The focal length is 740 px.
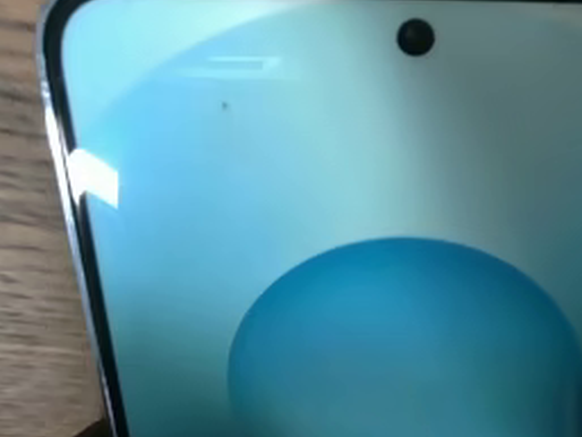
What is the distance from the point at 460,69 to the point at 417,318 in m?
0.026

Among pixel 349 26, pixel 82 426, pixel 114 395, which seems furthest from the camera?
pixel 82 426

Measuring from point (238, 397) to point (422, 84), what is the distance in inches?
1.52

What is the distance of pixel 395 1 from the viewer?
0.060 m

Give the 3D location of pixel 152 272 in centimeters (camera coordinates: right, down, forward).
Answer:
(-1.3, 0.5, 7.4)

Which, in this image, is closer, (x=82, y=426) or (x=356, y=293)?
(x=356, y=293)

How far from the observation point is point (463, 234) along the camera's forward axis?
0.223 ft

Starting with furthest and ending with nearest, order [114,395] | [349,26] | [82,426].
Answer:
[82,426]
[114,395]
[349,26]

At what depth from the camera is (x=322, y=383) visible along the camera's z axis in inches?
3.06

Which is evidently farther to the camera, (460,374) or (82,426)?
(82,426)

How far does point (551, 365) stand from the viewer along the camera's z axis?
0.241 ft

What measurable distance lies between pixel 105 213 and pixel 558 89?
4.3 centimetres

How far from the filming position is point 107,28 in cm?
6.5

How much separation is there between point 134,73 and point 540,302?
4.4 centimetres

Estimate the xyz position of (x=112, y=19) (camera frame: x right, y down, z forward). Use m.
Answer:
(-0.015, -0.017, 0.065)

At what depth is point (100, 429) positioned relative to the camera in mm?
91

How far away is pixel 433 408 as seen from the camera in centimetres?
7.7

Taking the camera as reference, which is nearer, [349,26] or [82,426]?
[349,26]

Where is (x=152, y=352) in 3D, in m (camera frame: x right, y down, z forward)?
(-0.014, 0.014, 0.079)

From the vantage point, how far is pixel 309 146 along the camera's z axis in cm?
6.6

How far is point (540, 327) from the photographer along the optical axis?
0.235ft

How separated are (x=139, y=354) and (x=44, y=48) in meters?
0.031
